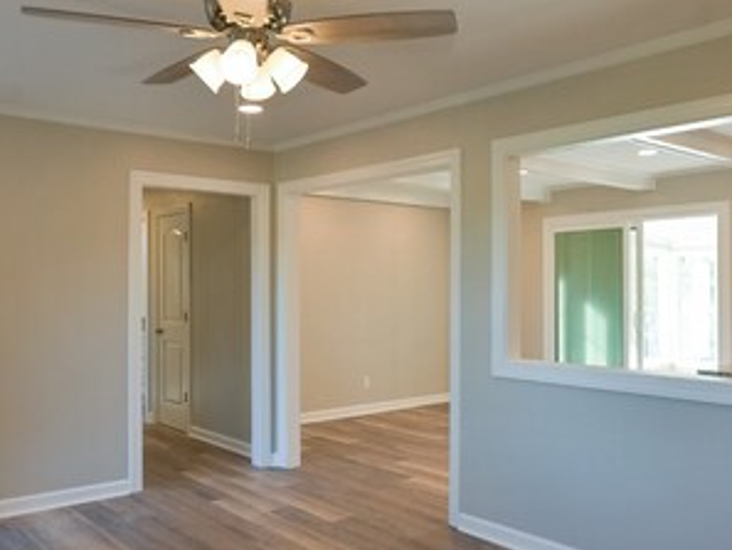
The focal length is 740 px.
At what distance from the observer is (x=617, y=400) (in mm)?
3537

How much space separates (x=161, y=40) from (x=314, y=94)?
44.5 inches

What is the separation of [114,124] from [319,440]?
332 centimetres

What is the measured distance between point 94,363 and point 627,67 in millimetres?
3657

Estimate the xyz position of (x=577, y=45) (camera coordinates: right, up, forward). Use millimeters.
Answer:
(961, 1040, 3394)

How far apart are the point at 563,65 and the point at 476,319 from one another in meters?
1.42

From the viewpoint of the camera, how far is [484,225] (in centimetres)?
413

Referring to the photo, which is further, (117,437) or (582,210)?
(582,210)

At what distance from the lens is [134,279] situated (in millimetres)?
4978

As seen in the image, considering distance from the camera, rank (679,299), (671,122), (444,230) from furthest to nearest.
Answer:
(444,230), (679,299), (671,122)

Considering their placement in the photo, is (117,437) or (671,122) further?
(117,437)

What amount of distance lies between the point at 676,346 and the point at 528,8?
5454 mm

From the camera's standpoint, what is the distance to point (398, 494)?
16.3ft

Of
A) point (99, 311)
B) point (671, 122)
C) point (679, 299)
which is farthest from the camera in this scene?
point (679, 299)

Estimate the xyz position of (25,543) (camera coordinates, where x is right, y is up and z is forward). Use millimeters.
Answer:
(-1861, -1470, 3966)

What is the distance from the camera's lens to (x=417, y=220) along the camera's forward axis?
8457mm

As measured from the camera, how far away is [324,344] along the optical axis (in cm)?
757

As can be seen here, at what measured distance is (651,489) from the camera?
3.39 metres

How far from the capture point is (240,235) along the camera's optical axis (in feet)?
19.9

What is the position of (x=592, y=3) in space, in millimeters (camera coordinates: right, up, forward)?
(885, 1060, 2926)

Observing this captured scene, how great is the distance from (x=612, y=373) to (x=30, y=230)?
3529 millimetres

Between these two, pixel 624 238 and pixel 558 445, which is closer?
pixel 558 445

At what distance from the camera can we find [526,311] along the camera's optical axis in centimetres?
866
